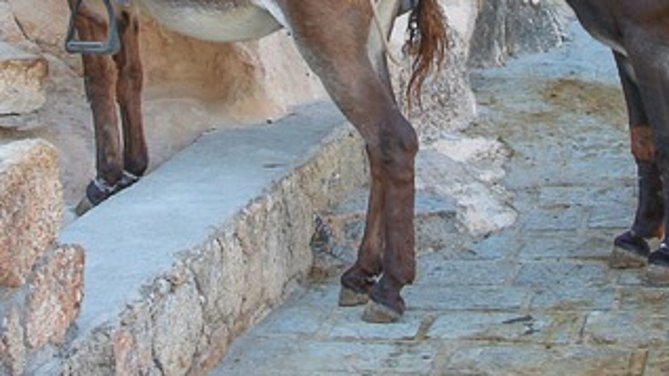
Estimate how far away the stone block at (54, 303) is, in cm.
365.8
